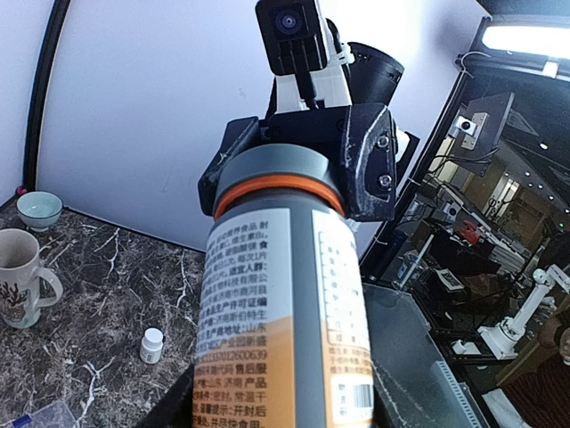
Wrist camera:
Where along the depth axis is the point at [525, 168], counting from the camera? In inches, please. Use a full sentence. The estimated depth of the point at [525, 168] from the camera is 142.3 inches.
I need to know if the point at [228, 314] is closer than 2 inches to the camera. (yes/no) No.
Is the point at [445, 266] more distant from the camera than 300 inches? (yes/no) No.
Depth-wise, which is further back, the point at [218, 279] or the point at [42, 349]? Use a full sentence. In this photo, of the point at [218, 279] and the point at [42, 349], the more distant one is the point at [42, 349].
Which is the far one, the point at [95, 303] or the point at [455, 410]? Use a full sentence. Seen from the camera, of the point at [95, 303] and the point at [455, 410] the further one is the point at [455, 410].
